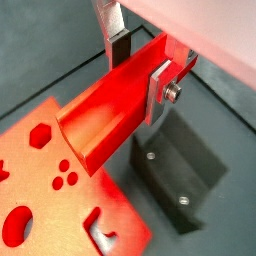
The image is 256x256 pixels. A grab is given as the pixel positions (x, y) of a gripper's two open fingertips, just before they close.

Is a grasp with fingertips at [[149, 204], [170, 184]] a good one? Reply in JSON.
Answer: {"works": true}

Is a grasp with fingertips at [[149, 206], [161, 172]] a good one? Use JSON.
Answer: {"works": true}

